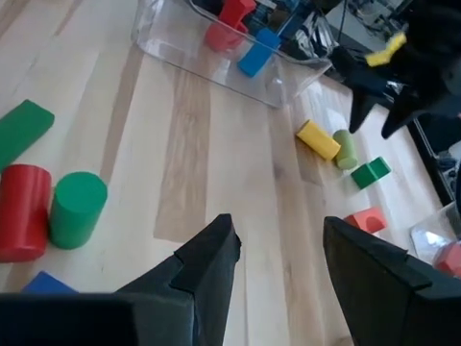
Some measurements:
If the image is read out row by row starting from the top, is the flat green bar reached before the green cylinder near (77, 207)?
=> yes
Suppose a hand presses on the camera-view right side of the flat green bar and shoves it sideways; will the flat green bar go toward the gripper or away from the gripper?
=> away from the gripper
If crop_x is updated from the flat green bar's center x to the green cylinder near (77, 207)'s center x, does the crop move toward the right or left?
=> right
